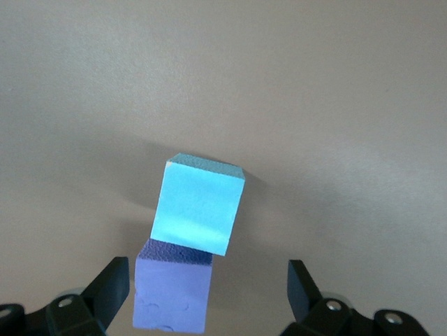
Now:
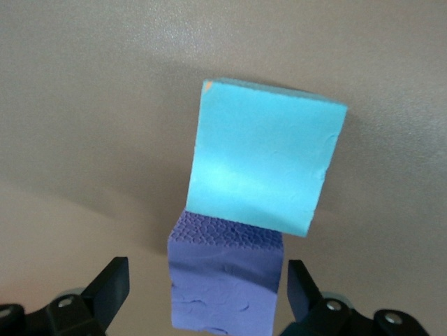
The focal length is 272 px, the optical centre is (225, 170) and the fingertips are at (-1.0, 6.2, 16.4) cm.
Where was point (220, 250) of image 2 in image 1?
[171, 265]
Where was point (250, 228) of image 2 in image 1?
[191, 251]
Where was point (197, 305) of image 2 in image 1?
[152, 307]
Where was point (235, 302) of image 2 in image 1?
[179, 304]
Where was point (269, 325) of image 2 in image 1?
[202, 321]
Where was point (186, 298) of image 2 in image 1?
[145, 302]
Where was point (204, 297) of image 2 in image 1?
[158, 301]
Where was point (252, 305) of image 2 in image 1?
[191, 306]
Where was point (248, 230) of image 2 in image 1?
[190, 253]
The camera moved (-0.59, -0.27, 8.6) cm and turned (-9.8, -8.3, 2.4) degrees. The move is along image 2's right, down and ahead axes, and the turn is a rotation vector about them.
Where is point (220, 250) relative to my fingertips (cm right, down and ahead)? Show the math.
In image 1: (171, 265)
Lens distortion: small
Corrected for the turn = (171, 265) rotated by (9.8, 8.3, -2.4) degrees = (215, 215)
Shift in y = 215 − 250 = -35 px
Pixels from centre = 215 − 170 = 45 px
Depth = (focal length × move down − pixels from centre × move ahead) / shift = (272 × (-0.27) − 45 × 8.6) / (-35) = (-73.44 − 387) / (-35) = -460.44 / (-35) = 13.2 cm
Right of the camera = (x − centre x) × depth / focal length = (220 − 225) × 13.2 / 272 = -0.2 cm
Down from the camera = (y − centre y) × depth / focal length = (250 − 170) × 13.2 / 272 = 3.9 cm
Offset = (right, down, depth) − fingertips = (-0.2, 3.9, 13.2) − (-1.0, 6.2, 16.4) = (0.8, -2.3, -3.2) cm
Between the fingers? no
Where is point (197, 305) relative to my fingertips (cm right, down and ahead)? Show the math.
In image 1: (152, 307)
Lens distortion: small
Corrected for the turn = (152, 307) rotated by (9.8, 8.3, -2.4) degrees = (201, 252)
Shift in y = 252 − 305 = -53 px
Pixels from centre = 252 − 170 = 82 px
Depth = (focal length × move down − pixels from centre × move ahead) / shift = (272 × (-0.27) − 82 × 8.6) / (-53) = (-73.44 − 705.2) / (-53) = -778.64 / (-53) = 14.7 cm
Right of the camera = (x − centre x) × depth / focal length = (197 − 225) × 14.7 / 272 = -1.5 cm
Down from the camera = (y − centre y) × depth / focal length = (305 − 170) × 14.7 / 272 = 7.3 cm
Offset = (right, down, depth) − fingertips = (-1.5, 7.3, 14.7) − (-1.0, 6.2, 16.4) = (-0.5, 1.1, -1.7) cm
Between the fingers? yes
